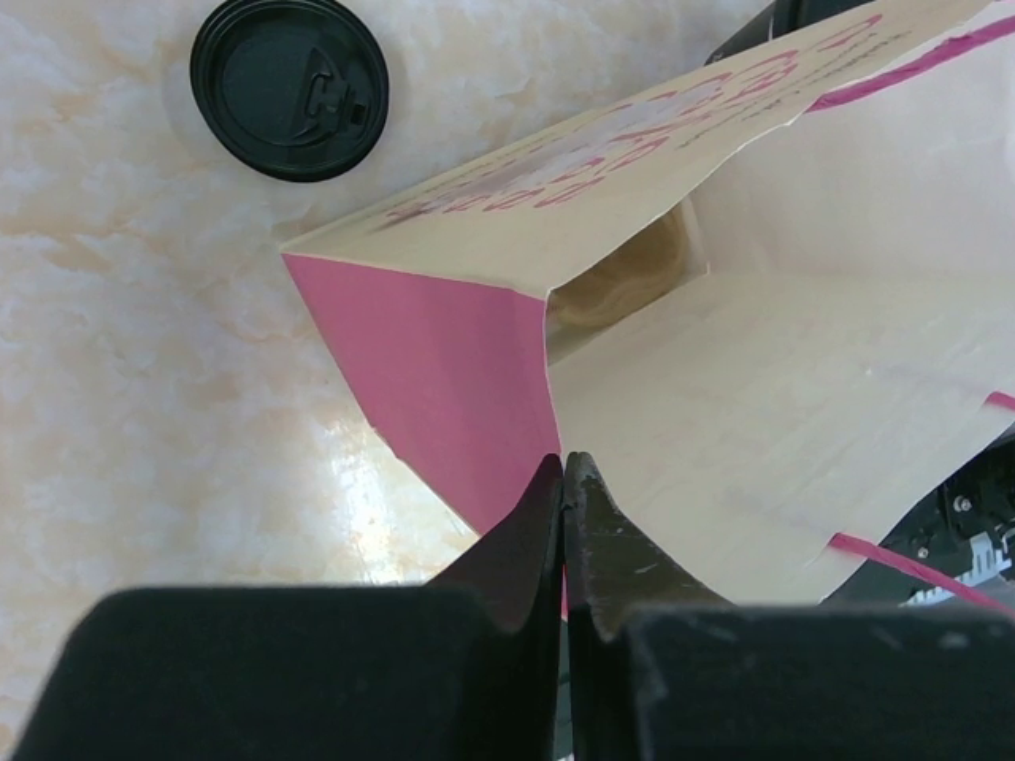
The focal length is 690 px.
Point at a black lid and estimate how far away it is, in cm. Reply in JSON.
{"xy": [286, 54], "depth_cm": 34.6}
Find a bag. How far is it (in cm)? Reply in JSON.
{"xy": [888, 265], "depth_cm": 30.2}
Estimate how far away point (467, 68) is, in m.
0.40
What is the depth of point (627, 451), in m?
0.29
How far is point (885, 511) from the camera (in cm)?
22.4
